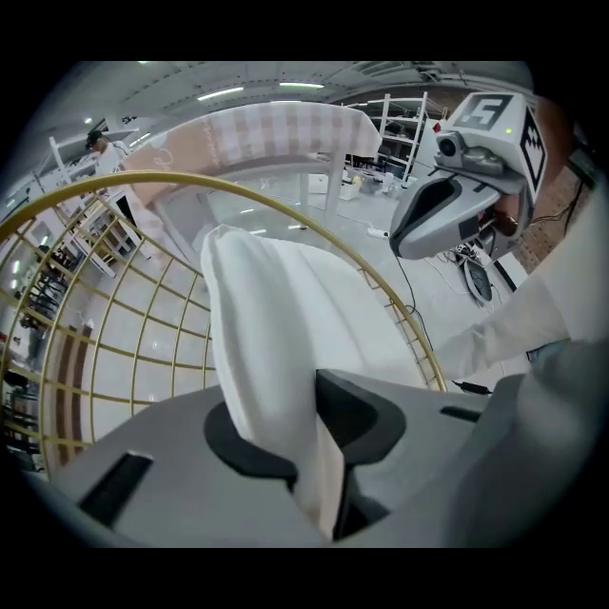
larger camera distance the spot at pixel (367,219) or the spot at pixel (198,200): The spot at pixel (367,219).
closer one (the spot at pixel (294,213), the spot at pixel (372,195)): The spot at pixel (294,213).
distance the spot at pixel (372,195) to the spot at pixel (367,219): 0.9 m.
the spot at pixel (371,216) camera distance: 1.3 m.
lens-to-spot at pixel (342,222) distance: 1.2 m.
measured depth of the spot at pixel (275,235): 1.1 m.
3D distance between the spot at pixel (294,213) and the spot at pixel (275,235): 1.0 m.
